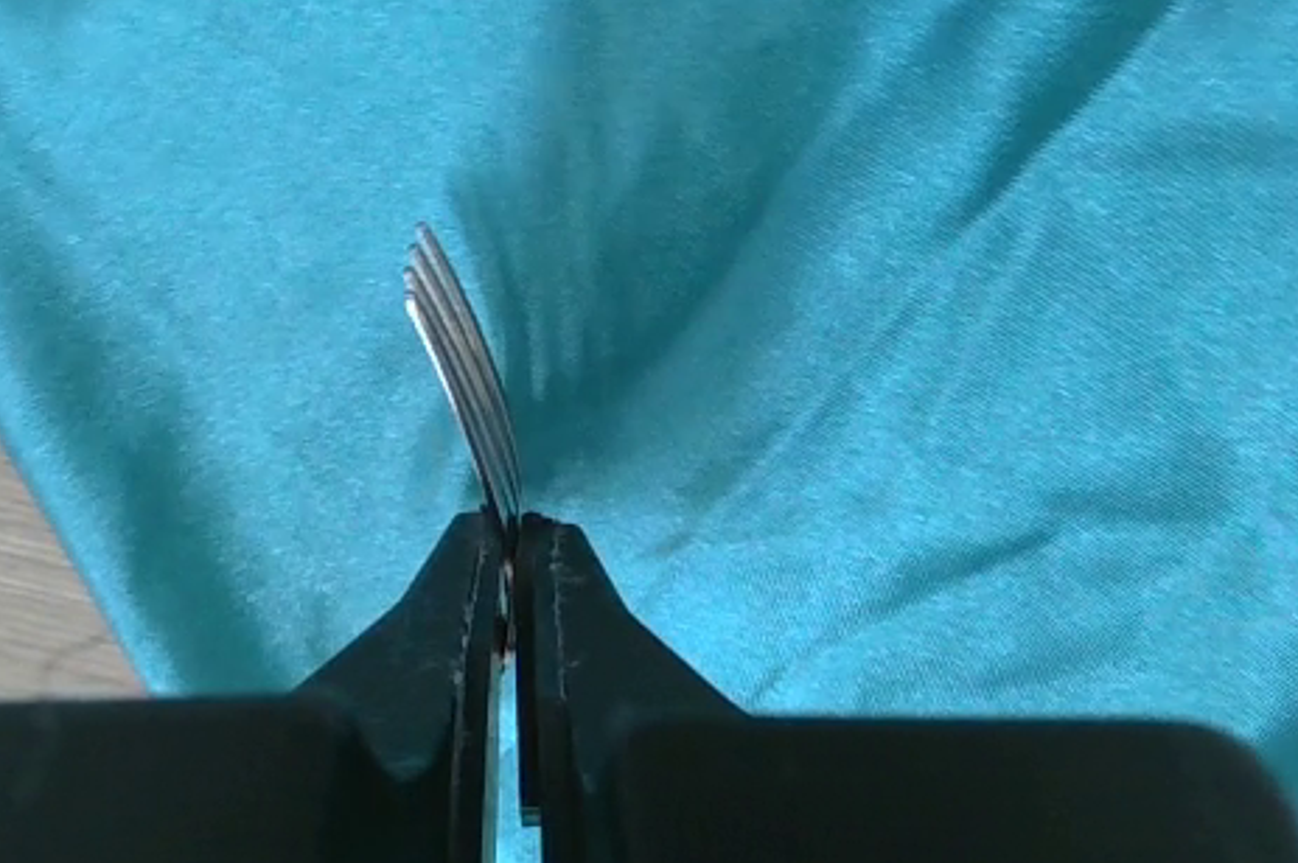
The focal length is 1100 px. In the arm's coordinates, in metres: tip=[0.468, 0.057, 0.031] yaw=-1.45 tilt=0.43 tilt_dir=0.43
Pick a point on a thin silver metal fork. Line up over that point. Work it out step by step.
Thin silver metal fork: pixel (461, 374)
Going straight down, the gripper lands at: (535, 494)
Offset right in the image ~ -0.008 m
Offset up in the image ~ 0.022 m
Image right, in the arm's axes = (cos(yaw), sin(yaw)) = (cos(-1.45), sin(-1.45)) = (0.121, -0.993)
Image up, in the arm's axes = (-sin(yaw), cos(yaw)) = (0.993, 0.121)
Move = offset right * image right + offset up * image up = -0.008 * (0.121, -0.993) + 0.022 * (0.993, 0.121) = (0.021, 0.011) m
New position = tip + move = (0.468, 0.057) + (0.021, 0.011) = (0.489, 0.068) m
Length of the move = sqrt(0.021**2 + 0.011**2) = 0.024 m
Lined up already (within 0.02 m)? 0.024 >= 0.02, so no
